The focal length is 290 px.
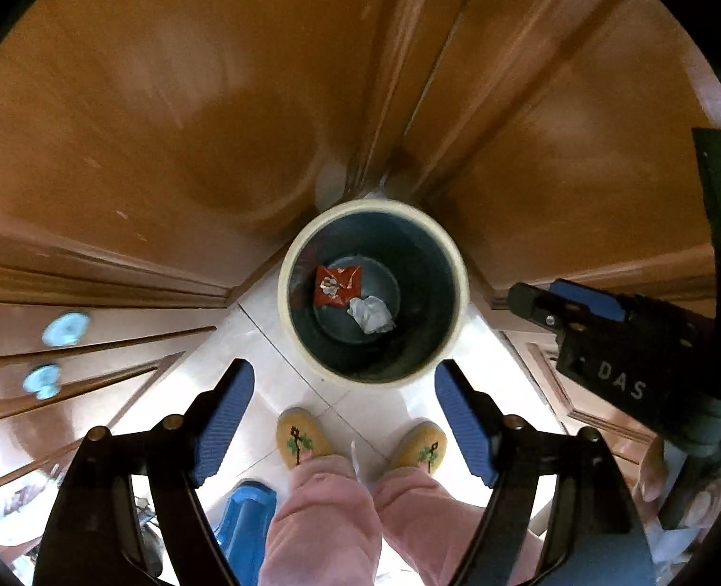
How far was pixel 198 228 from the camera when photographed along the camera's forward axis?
216 mm

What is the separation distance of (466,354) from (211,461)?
59.5 centimetres

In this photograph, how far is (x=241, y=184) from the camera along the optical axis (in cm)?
21.4

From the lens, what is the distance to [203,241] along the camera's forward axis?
24.2 centimetres

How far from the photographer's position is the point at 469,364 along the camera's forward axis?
1.949 ft

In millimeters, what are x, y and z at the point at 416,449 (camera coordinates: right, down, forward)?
(120, 327, 545)

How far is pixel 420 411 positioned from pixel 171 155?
0.651 m

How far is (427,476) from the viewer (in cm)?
47.6

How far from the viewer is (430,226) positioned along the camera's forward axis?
1.168ft

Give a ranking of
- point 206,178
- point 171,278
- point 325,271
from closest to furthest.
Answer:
point 206,178
point 171,278
point 325,271

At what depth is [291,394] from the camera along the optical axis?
0.599 m

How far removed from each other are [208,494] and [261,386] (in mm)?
366

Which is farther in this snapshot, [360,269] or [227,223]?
[360,269]

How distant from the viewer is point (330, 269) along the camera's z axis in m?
0.567

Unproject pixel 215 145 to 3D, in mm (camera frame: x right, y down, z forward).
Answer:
(-88, -90, 148)

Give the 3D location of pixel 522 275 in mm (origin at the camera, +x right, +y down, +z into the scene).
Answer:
(243, -25, 394)

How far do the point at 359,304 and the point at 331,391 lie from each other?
0.678ft

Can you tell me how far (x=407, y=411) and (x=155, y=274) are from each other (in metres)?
0.573

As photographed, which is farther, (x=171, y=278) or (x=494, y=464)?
(x=171, y=278)

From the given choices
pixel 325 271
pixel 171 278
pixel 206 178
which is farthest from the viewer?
pixel 325 271

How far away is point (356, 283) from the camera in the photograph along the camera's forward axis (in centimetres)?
56.6

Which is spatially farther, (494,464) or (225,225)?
(225,225)

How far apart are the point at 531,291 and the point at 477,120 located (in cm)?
18.9
